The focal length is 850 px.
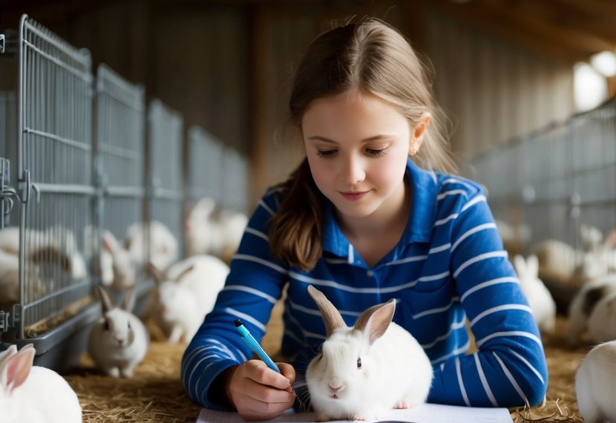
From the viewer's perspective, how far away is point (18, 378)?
1.76 m

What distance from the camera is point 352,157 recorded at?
7.04 ft

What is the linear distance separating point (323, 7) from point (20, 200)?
11268mm

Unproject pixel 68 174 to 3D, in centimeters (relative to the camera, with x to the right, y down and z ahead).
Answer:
(-102, -16, 366)

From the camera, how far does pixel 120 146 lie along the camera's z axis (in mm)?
4882

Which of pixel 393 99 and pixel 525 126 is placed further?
pixel 525 126

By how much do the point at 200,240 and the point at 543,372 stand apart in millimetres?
4811

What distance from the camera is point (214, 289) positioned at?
4.43m

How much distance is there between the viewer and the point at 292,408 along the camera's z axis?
7.16ft

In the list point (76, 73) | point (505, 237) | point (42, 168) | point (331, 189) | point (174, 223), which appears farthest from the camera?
point (505, 237)

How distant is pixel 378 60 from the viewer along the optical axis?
7.42ft

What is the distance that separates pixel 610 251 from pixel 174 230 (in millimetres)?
3481

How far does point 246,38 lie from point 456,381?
1177 cm

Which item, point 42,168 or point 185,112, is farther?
point 185,112

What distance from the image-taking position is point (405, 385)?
6.81ft

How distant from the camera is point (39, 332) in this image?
277 centimetres

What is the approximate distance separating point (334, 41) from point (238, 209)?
8889 millimetres

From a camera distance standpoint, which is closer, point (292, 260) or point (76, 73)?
point (292, 260)

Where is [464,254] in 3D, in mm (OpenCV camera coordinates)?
(435, 120, 2345)

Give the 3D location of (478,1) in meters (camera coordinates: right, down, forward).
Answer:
(2.59, -3.19, 12.98)

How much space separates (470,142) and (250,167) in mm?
3583

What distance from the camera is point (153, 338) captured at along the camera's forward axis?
4.15 m

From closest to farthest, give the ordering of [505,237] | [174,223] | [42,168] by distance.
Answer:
[42,168] < [174,223] < [505,237]
